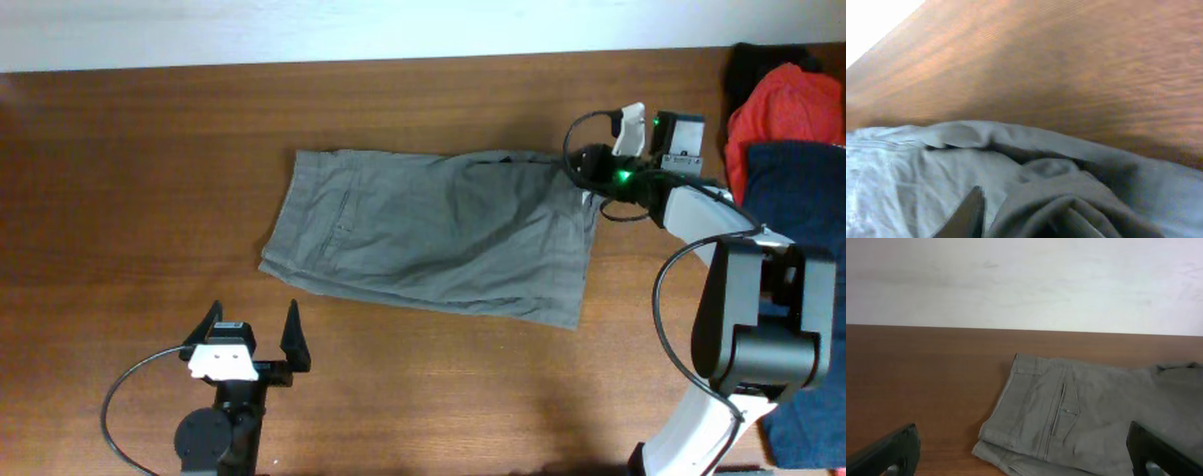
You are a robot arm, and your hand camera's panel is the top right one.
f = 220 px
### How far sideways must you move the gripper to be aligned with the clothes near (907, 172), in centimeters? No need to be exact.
left: 11

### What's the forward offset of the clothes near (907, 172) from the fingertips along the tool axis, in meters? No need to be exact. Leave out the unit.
0.14

